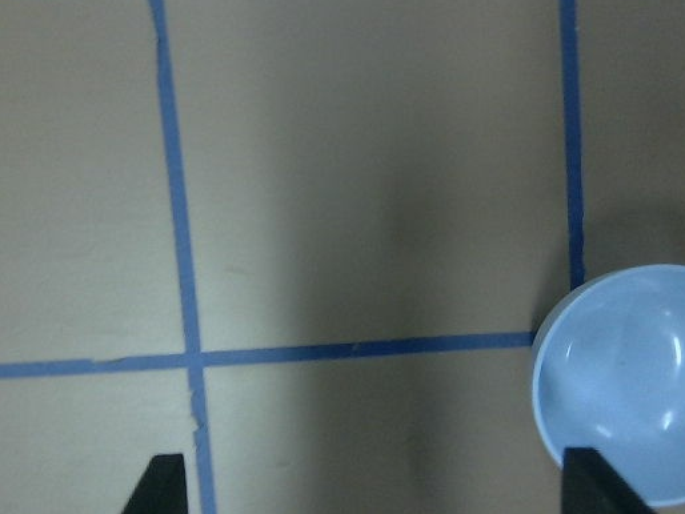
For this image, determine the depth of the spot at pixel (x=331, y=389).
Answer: 15.3 in
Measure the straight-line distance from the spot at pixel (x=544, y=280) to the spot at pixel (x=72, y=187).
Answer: 11.5 in
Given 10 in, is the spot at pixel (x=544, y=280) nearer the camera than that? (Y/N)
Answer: N
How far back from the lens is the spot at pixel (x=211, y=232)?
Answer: 14.7 in
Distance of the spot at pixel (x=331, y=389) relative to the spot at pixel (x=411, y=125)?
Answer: 6.7 in
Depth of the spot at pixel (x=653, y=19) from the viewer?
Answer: 14.4 in
